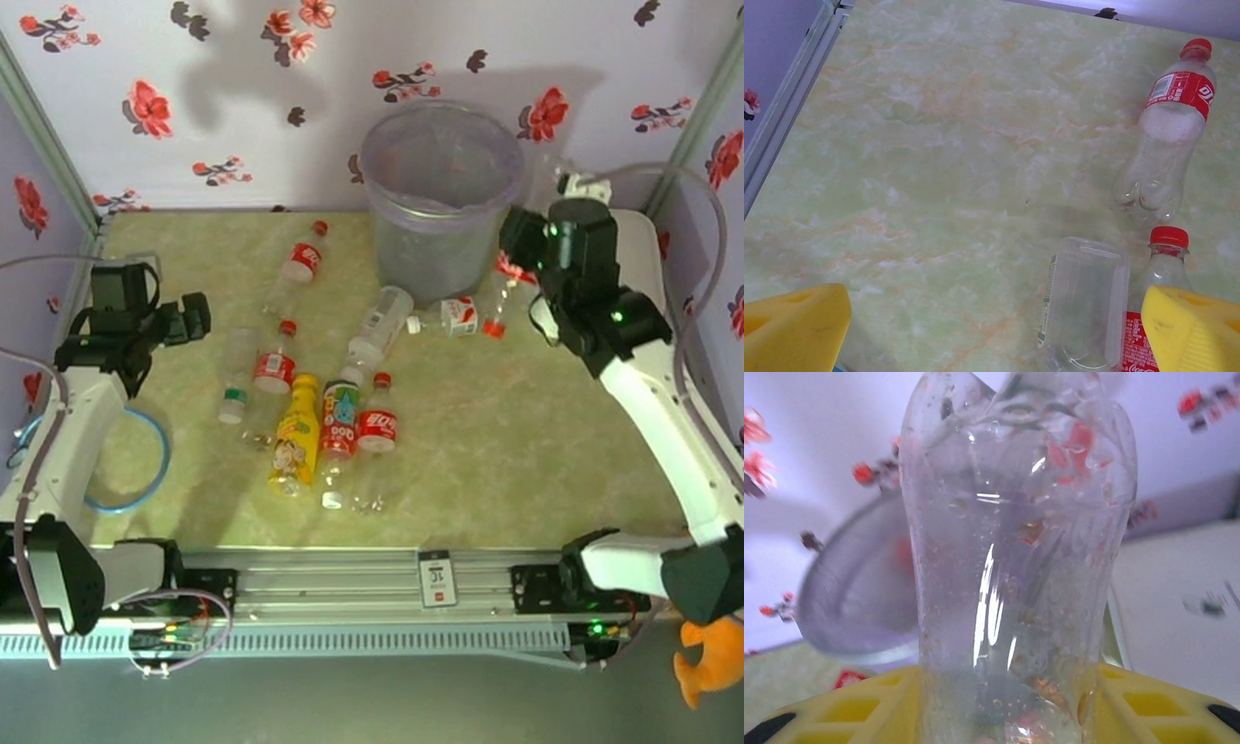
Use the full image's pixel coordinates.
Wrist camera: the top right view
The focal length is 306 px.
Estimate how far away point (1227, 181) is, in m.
0.34
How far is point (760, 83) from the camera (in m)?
0.37
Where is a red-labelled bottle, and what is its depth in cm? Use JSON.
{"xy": [1166, 267], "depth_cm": 26.3}
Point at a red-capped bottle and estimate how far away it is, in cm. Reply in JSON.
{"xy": [1166, 132], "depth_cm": 30.3}
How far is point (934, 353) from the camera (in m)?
0.26
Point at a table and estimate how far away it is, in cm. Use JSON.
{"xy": [938, 155], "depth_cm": 33.0}
